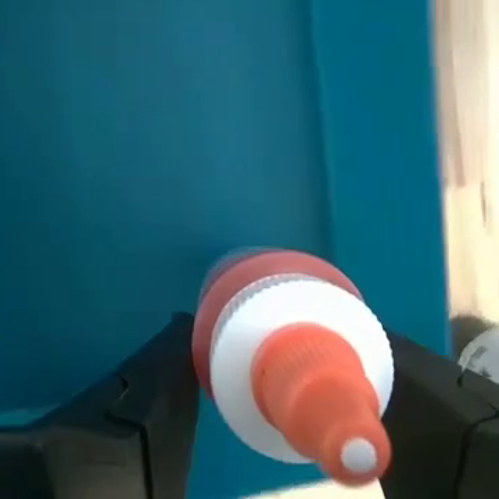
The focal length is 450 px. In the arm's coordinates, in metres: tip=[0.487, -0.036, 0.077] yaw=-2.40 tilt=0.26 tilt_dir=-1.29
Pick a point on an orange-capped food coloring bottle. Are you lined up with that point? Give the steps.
Orange-capped food coloring bottle: at (293, 359)
Where the gripper would land: (272, 328)
Offset right in the picture ≈ -0.006 m, after correcting for the viewing angle (in raw pixels, the point is right of the landing spot)
Offset up in the picture ≈ 0.008 m, after correcting for the viewing angle (in raw pixels, the point is below the landing spot)
Picture right, in the arm's axes = (cos(yaw), sin(yaw)) = (cos(-2.40), sin(-2.40)) = (-0.737, -0.675)
Picture up, in the arm's axes = (-sin(yaw), cos(yaw)) = (0.675, -0.737)
Move = offset right × picture right + offset up × picture up = -0.006 × (-0.737, -0.675) + 0.008 × (0.675, -0.737) = (0.010, -0.002) m
Target = tip + move = (0.487, -0.036) + (0.010, -0.002) = (0.497, -0.038) m
Distance to move = √(0.010² + (-0.002)²) = 0.010 m
Lined up (within 0.02 m)? 0.010 < 0.02, so yes
